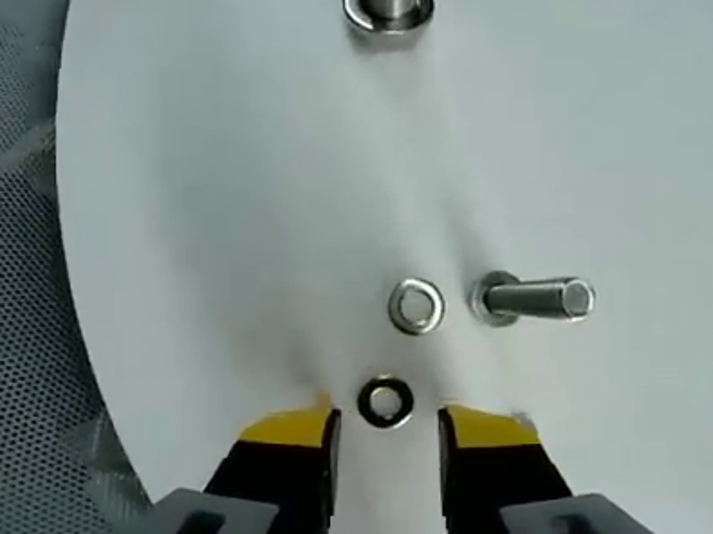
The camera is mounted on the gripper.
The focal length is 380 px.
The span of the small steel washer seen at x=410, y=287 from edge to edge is 0.7 inches.
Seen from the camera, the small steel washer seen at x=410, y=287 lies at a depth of 5.0 inches.
